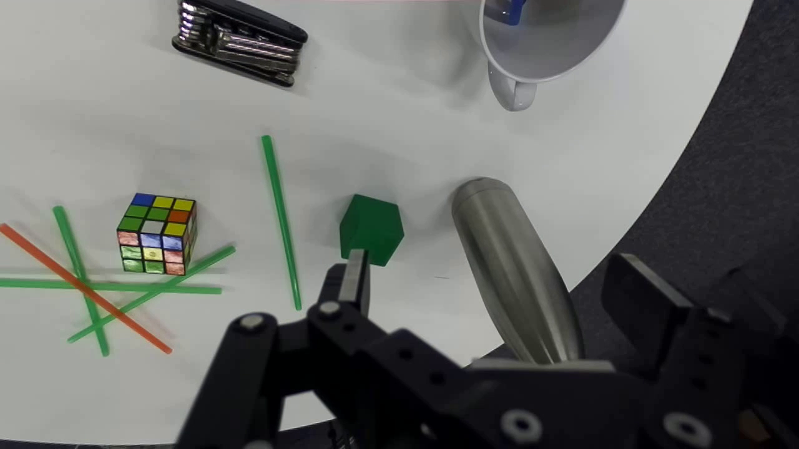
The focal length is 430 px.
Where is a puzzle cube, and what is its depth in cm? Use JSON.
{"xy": [157, 234], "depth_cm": 38.3}
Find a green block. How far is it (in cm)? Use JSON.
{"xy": [373, 228], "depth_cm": 41.3}
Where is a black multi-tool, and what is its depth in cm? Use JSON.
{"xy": [240, 40], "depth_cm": 30.5}
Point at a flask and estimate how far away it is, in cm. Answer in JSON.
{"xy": [509, 262], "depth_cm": 35.3}
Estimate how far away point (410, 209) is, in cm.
46.8
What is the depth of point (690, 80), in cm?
40.5
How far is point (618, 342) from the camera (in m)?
2.208
